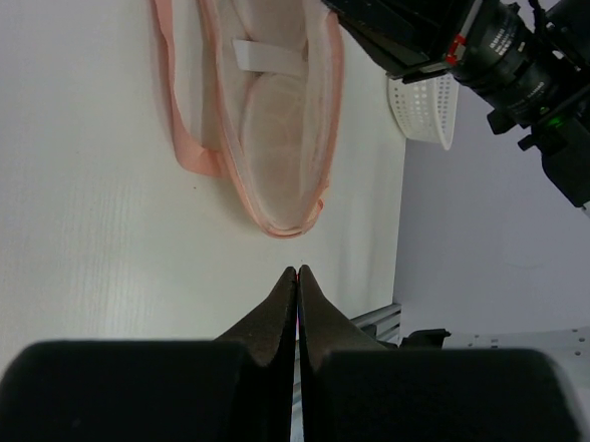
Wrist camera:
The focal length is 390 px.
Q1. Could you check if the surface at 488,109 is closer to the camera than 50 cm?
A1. no

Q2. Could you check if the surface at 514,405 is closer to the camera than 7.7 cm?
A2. yes

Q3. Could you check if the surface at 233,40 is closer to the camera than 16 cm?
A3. no

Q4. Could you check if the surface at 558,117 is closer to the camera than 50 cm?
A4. yes

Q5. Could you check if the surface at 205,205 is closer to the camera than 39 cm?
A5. yes

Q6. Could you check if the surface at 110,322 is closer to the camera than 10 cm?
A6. no

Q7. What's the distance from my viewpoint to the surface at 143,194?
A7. about 25.0 cm

